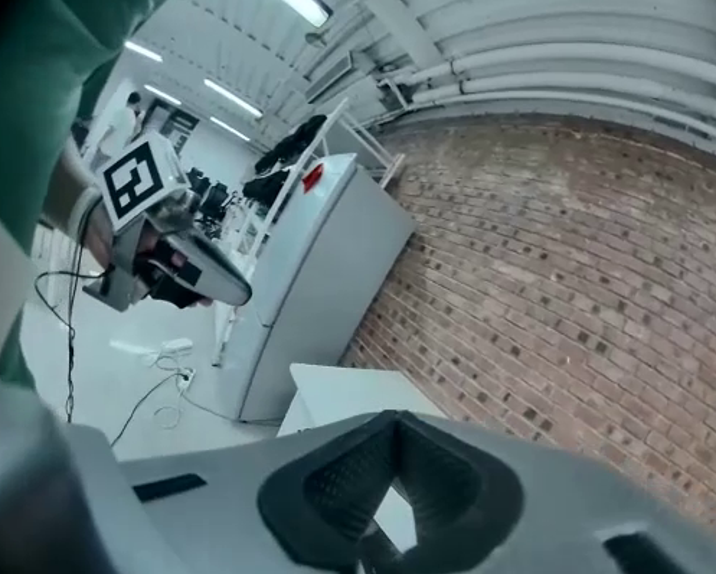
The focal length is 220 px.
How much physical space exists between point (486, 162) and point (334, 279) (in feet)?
3.684

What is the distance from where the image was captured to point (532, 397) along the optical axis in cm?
58.5

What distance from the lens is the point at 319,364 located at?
1259 millimetres

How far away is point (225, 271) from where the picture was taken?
20.5 cm

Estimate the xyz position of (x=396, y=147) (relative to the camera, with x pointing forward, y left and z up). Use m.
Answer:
(1.828, -0.321, 1.301)

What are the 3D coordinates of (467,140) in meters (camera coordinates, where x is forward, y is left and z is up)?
(1.231, -0.710, 1.033)

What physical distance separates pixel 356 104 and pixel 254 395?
282.2cm

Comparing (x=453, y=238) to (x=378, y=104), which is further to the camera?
(x=378, y=104)

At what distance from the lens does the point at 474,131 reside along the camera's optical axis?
1207 mm

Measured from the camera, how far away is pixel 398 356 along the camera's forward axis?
1.102 m

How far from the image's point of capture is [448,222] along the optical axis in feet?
3.746

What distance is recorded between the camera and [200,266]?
18.7 centimetres

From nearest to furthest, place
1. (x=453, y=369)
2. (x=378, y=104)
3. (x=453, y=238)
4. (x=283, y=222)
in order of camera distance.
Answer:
(x=453, y=369), (x=453, y=238), (x=283, y=222), (x=378, y=104)

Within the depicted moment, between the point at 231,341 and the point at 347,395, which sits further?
the point at 231,341

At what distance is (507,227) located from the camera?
870mm

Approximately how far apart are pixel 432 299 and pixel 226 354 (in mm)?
1325

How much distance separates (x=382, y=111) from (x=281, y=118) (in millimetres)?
2985

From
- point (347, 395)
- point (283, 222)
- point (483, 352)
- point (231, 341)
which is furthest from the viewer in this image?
point (231, 341)

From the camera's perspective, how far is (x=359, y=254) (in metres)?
1.108

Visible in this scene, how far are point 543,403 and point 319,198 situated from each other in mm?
1248

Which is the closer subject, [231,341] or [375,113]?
[231,341]

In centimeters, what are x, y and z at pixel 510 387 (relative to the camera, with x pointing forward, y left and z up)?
(65.8, -58.6, -39.1)

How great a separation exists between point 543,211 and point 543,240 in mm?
156
